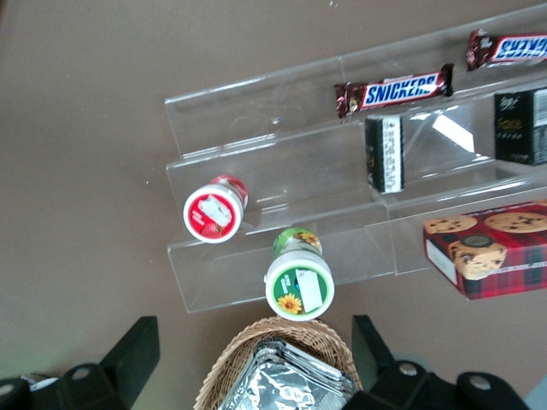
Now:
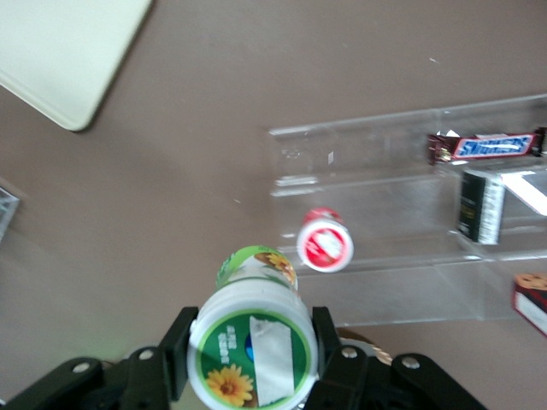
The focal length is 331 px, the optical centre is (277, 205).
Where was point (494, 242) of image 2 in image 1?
[399, 189]
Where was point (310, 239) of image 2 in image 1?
[194, 208]
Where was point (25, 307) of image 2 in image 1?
out of view
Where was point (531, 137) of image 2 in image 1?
[437, 75]
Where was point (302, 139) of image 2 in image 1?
[203, 106]
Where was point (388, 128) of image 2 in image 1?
[294, 83]
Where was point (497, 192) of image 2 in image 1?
[394, 133]
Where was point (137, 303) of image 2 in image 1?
[58, 306]
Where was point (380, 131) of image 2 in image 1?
[286, 88]
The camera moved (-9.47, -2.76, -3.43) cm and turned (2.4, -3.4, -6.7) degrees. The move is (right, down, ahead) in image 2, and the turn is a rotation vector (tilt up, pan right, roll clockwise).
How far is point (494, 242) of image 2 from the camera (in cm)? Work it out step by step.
Match in image 1: (399, 189)
Lens distortion: small
Corrected for the turn = (399, 189) rotated by (-2.4, 3.4, 6.7) degrees = (422, 218)
Shift in x = 422 - 494 = -72 px
Pixels from centre = 422 - 277 = 145 px
Depth = (focal length × move right - pixels from centre × move ahead) / shift = (331 × (-9.47) - 145 × (-3.43)) / (-72) = (-3134.57 - (-497.35)) / (-72) = -2637.22 / (-72) = 36.6 cm
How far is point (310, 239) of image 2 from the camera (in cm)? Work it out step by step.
Match in image 1: (194, 208)
Lens distortion: small
Corrected for the turn = (194, 208) rotated by (-2.4, 3.4, 6.7) degrees = (214, 213)
Shift in x = 214 - 310 = -96 px
Pixels from centre = 214 - 277 = -63 px
Depth = (focal length × move right - pixels from centre × move ahead) / shift = (331 × (-9.47) - (-63) × (-3.43)) / (-96) = (-3134.57 - 216.09) / (-96) = -3350.66 / (-96) = 34.9 cm
